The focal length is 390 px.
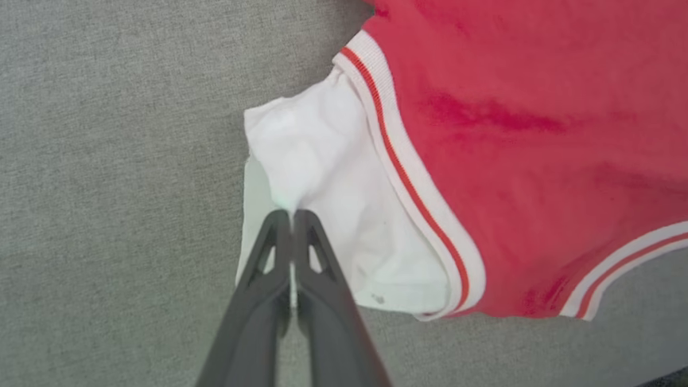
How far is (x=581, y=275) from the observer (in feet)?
0.66

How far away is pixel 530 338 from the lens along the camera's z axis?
0.20 metres

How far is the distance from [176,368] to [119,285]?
46 millimetres

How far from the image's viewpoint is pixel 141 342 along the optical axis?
0.17m

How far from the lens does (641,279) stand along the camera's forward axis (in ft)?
0.70

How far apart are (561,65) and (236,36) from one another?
0.17 meters

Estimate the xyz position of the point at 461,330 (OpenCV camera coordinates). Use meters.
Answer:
(0.055, 0.065, 0.200)

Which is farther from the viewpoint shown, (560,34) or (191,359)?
(560,34)

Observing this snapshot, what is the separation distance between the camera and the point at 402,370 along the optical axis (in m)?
0.19

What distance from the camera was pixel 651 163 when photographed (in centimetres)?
20.6

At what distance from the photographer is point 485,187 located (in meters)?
0.19

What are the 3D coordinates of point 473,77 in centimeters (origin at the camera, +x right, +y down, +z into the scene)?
(6.3, -5.6, 19.2)

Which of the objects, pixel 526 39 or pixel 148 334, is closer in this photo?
pixel 148 334

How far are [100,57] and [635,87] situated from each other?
0.933 ft

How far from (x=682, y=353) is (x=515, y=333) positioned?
0.09 metres

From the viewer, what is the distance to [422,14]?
19.7 cm

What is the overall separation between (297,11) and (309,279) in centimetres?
16.6

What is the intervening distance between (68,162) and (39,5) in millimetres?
93

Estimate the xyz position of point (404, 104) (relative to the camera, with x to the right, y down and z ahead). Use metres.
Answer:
(0.027, -0.040, 0.178)

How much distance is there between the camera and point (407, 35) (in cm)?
18.2
